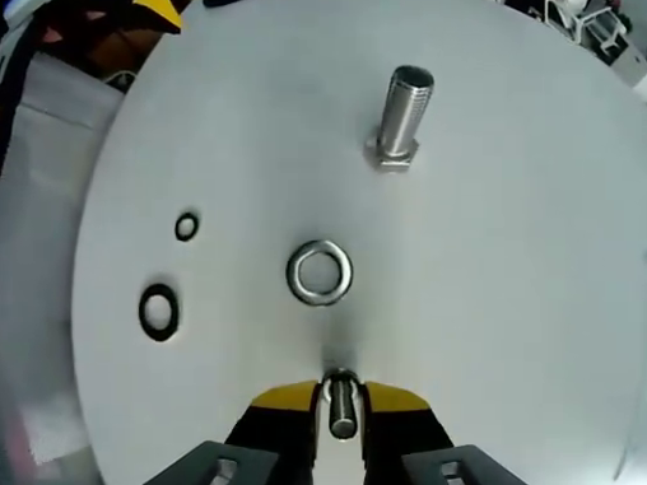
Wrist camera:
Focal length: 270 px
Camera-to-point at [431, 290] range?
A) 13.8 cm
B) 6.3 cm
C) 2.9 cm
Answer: A
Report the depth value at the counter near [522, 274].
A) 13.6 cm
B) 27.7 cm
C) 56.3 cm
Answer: A
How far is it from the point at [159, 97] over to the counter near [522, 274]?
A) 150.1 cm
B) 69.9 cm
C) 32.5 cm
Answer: C
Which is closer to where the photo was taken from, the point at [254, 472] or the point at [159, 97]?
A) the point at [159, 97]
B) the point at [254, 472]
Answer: B
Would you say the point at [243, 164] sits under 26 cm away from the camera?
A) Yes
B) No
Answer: A
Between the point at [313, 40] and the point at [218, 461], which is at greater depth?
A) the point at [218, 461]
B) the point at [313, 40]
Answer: B
